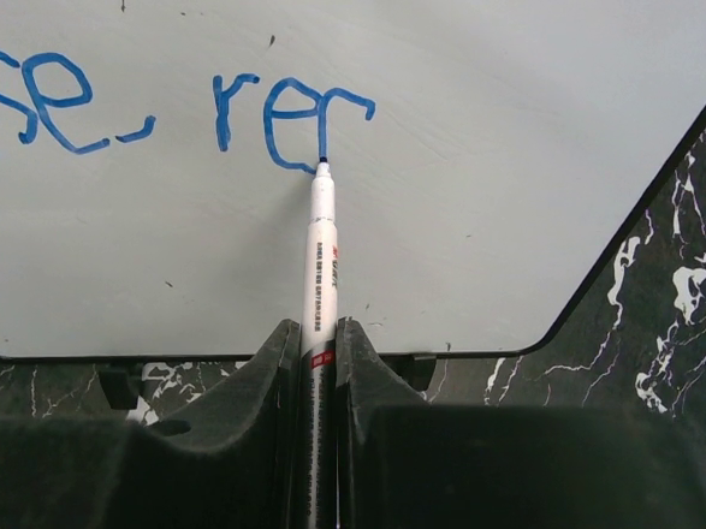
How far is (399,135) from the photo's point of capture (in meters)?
0.18

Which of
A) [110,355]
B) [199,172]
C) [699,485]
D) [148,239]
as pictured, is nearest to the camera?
[699,485]

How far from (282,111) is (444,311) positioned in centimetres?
13.5

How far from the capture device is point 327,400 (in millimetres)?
123

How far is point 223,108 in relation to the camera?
16.8 cm

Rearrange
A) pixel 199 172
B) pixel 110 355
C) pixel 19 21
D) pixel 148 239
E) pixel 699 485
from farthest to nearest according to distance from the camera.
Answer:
pixel 110 355 → pixel 148 239 → pixel 199 172 → pixel 19 21 → pixel 699 485

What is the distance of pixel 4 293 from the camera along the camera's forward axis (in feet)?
0.71

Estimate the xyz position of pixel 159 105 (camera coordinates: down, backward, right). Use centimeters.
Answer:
(-5.0, -16.4, -6.1)

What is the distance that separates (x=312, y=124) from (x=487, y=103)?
2.35 inches

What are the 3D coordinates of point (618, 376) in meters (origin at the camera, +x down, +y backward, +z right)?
(0.074, -0.343, 0.175)

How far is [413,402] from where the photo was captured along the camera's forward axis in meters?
0.09

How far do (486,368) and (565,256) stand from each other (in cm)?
11.1

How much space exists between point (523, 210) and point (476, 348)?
0.10m

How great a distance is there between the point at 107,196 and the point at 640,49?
7.34 inches

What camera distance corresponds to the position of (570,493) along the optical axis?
0.101ft

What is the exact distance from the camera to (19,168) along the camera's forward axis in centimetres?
17.5

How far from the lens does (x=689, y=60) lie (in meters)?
0.17

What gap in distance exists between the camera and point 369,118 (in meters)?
0.18

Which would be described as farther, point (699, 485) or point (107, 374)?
point (107, 374)

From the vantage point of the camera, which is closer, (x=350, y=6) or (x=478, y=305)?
(x=350, y=6)

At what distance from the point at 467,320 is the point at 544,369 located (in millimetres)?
98

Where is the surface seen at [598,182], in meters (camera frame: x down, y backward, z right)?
(-0.032, -0.207, 0.097)

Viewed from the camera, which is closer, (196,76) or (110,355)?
(196,76)
